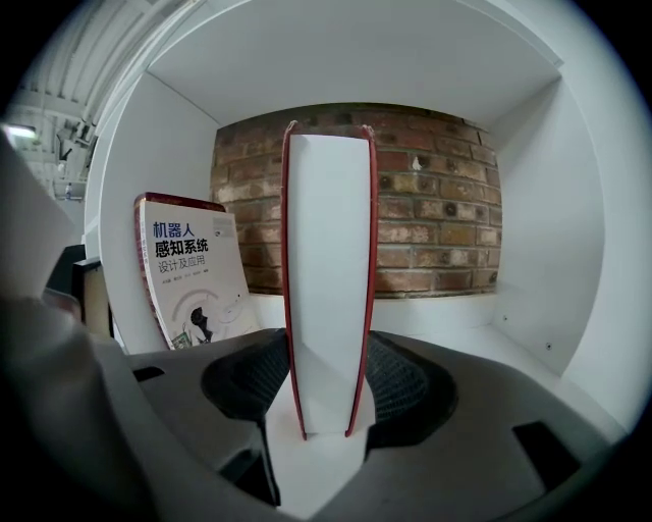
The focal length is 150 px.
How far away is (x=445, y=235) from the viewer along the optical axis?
32.8cm

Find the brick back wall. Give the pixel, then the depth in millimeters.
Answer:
(428,204), 322 millimeters

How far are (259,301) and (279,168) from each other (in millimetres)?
330

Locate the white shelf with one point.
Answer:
(464, 318)

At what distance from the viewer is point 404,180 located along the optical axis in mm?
321

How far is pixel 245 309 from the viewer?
0.29 m

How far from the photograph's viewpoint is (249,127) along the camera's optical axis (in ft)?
1.12

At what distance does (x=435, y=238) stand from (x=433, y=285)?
123mm

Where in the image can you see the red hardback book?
[328, 255]

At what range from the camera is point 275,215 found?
37.0 cm

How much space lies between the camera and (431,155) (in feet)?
0.98

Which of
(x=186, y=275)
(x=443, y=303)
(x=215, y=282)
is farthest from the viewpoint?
(x=443, y=303)

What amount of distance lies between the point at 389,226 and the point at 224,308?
38.5 centimetres

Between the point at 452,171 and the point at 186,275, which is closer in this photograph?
the point at 186,275

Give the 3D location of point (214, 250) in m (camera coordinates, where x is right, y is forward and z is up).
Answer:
(-0.201, 0.240, 0.015)

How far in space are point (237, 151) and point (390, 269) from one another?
0.53m

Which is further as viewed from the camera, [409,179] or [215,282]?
[409,179]

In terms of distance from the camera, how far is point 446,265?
33.9 cm

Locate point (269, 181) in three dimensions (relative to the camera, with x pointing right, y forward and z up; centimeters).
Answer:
(-14.7, 36.0, 19.7)

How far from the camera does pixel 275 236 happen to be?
377mm
